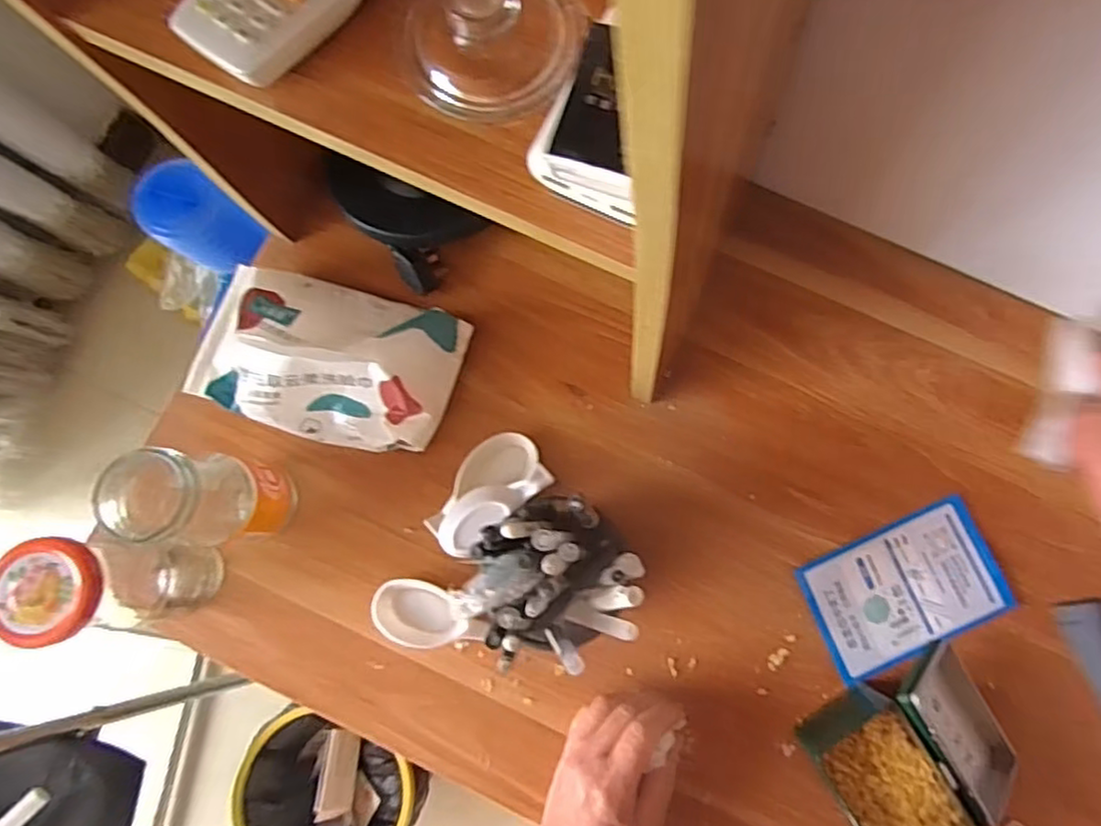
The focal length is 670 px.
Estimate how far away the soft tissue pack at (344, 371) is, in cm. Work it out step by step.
Edges: (203, 335), (451, 396)
Actual size ≈ 18.6 cm
Size in the image = √((451 − 203)² + (396 − 335)²) = 255 px
Distance = focal length × actual size ÷ size in the image = 670 × 18.6 ÷ 255 = 48.9 cm
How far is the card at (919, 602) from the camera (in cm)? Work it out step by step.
Edges: (818, 633), (991, 549)
Actual size ≈ 14.0 cm
Size in the image = √((991 − 818)² + (633 − 549)²) = 192 px
Distance = focal length × actual size ÷ size in the image = 670 × 14.0 ÷ 192 = 48.9 cm
